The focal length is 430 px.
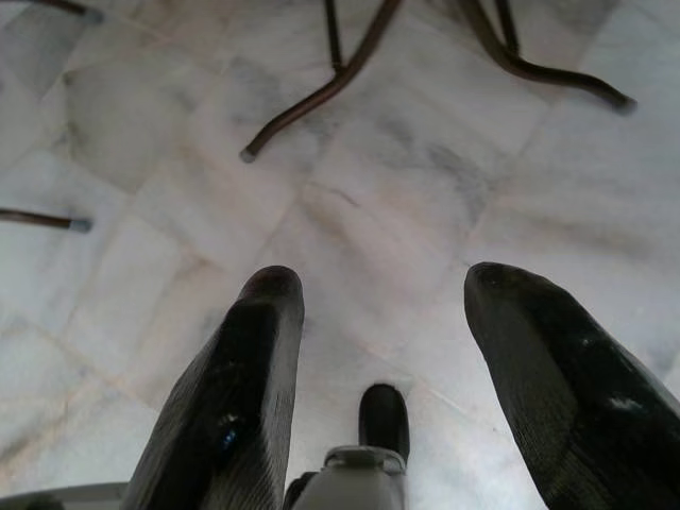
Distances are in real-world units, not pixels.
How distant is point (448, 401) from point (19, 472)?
71.0cm

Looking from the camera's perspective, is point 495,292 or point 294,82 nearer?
point 495,292

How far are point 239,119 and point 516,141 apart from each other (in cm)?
50.8

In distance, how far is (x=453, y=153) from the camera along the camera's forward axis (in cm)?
72.3

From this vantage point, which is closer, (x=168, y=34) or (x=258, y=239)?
(x=258, y=239)

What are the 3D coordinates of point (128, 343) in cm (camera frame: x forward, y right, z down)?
(73.4, -36.7, 16.0)

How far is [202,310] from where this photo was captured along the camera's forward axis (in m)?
0.73

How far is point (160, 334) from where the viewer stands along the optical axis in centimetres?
72.8

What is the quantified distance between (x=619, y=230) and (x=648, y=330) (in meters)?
0.15

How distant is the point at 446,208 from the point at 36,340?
75.9 cm

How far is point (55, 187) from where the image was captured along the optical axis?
85.4 cm

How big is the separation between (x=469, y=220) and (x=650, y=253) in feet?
0.88

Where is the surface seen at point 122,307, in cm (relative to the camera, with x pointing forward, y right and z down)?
(75.5, -38.7, 10.0)

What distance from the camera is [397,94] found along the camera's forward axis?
0.78 meters

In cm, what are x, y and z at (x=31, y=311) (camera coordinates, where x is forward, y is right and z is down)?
(78.6, -57.2, 11.2)

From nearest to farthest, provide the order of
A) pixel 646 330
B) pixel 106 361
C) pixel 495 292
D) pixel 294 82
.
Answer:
pixel 495 292
pixel 646 330
pixel 106 361
pixel 294 82

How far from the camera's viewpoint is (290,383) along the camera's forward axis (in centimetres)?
8.5

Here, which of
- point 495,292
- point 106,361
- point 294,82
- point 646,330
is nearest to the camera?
point 495,292

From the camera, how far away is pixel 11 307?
0.80 meters

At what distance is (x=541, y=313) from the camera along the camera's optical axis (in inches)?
2.80

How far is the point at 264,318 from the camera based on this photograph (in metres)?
0.07

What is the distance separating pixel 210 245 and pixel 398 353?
37.4 centimetres
